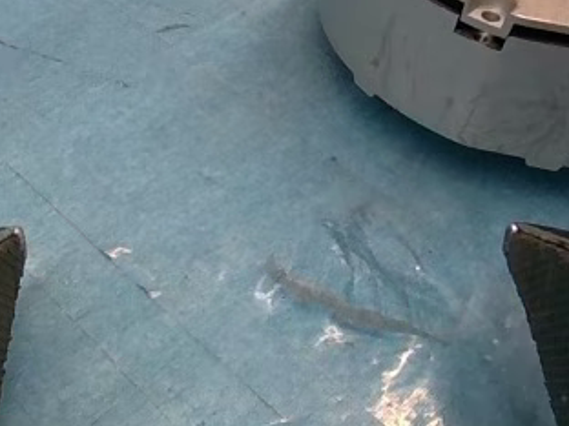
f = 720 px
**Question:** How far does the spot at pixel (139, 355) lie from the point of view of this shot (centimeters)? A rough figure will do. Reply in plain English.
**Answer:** Looks like 11cm.

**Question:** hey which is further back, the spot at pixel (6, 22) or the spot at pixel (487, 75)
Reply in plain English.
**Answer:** The spot at pixel (6, 22) lies farther out.

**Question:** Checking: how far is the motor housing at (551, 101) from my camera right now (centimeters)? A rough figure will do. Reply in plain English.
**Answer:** About 12cm from the camera.

